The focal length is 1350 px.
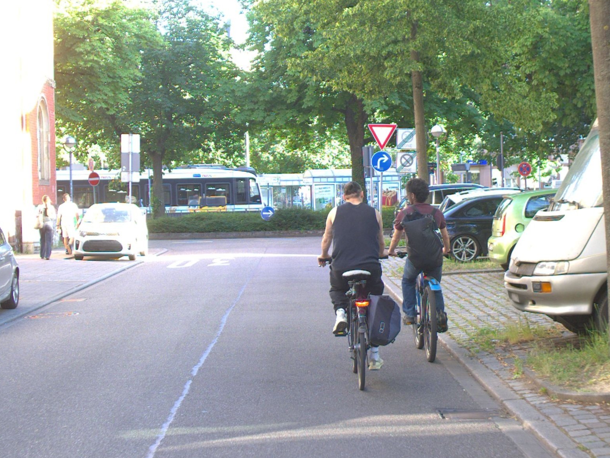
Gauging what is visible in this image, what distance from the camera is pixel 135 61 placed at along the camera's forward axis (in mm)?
47869

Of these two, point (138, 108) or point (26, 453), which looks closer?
point (26, 453)

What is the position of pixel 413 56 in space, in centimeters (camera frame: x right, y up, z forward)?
(192, 303, 2373)

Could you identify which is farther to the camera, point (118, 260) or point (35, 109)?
point (35, 109)

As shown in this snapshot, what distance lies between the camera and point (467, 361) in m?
13.2

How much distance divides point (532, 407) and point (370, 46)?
14295 mm

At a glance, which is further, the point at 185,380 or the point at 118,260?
the point at 118,260

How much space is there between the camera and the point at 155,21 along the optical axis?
4769 centimetres

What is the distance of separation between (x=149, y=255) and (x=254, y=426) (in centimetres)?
2632

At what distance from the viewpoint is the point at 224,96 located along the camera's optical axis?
56020 mm

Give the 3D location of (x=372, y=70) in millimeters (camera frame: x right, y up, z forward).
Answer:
(1414, 3276, 28082)

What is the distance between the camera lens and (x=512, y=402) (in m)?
10.5

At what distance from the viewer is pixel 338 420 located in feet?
31.7

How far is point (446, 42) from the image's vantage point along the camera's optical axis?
2450 centimetres

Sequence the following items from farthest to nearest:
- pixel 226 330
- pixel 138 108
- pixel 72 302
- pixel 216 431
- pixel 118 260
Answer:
pixel 138 108 → pixel 118 260 → pixel 72 302 → pixel 226 330 → pixel 216 431

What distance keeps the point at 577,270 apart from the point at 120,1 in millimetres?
37992

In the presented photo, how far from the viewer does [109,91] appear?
157 ft

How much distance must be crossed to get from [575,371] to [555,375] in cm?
17

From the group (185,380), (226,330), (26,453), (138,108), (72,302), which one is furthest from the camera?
(138,108)

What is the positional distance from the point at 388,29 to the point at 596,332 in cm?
1193

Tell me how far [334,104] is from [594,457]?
48481 millimetres

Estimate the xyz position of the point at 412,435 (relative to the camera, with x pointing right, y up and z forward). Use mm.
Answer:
(732, -1397, 9165)

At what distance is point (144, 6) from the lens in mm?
48539
